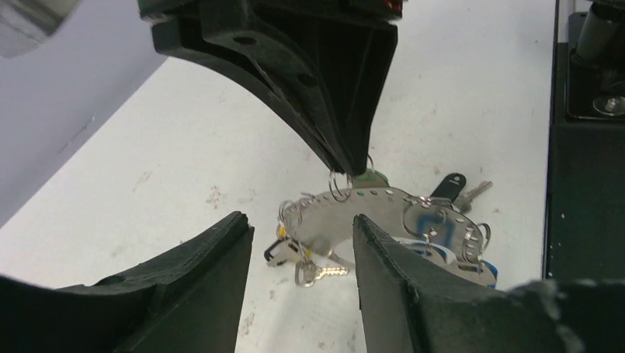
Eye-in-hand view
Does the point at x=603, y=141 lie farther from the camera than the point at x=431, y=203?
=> yes
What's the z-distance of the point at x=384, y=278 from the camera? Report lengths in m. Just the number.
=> 0.080
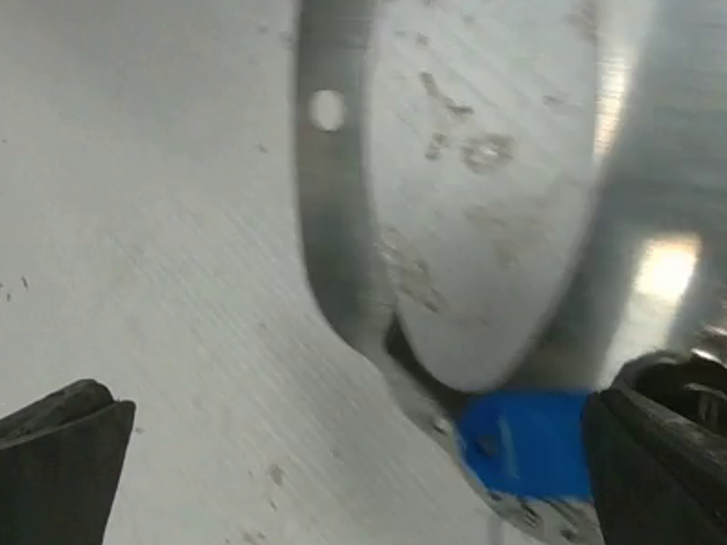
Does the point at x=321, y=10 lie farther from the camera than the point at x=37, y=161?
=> no
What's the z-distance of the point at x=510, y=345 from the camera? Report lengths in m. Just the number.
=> 0.165
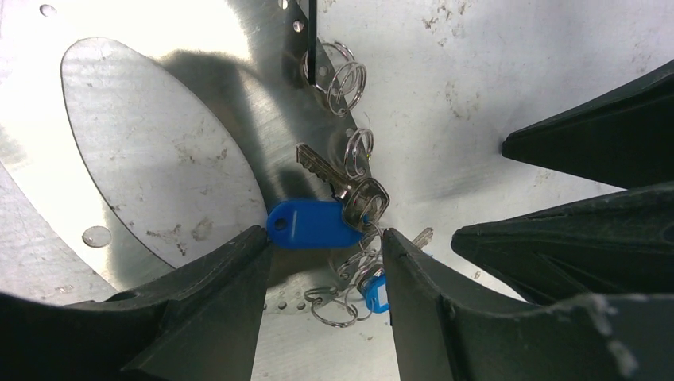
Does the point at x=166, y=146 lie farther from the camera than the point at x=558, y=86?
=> no
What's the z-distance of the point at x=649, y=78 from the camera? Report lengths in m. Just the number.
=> 0.145
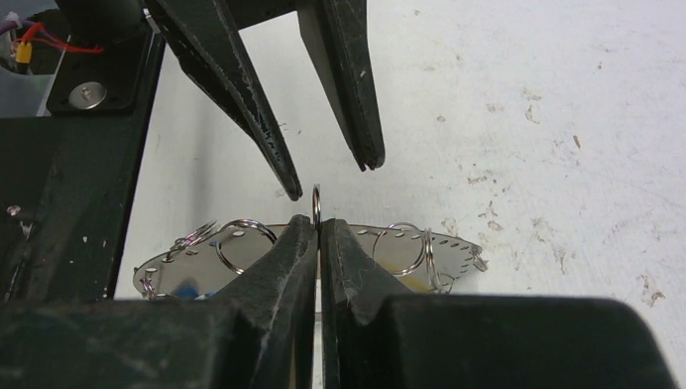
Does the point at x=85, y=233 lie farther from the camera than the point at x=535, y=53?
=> no
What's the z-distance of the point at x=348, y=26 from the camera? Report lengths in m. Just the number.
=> 0.124
